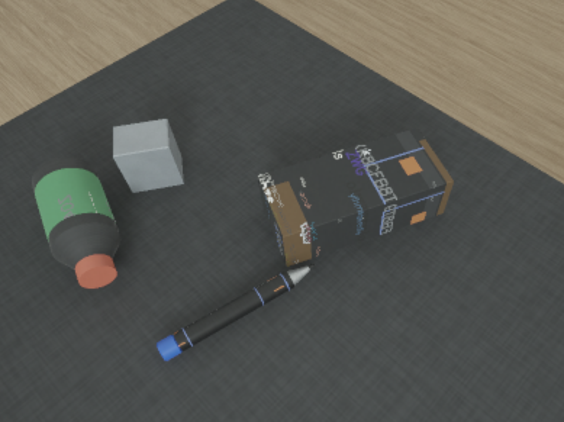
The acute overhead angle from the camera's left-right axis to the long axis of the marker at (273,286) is 30 degrees.
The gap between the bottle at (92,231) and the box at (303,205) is 13cm.
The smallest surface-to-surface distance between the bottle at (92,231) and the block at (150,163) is 2cm.
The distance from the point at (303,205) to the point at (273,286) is 8cm.
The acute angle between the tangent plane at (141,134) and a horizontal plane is 0 degrees.
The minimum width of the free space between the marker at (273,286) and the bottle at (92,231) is 7cm.
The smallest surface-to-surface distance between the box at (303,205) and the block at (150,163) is 9cm.
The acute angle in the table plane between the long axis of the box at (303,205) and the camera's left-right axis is 19 degrees.
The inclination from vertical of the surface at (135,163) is 0 degrees.
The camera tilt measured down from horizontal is 54 degrees.
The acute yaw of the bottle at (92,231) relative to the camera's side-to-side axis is 64 degrees.
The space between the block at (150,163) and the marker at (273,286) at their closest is 15cm.
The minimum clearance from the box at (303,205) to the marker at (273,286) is 1cm.
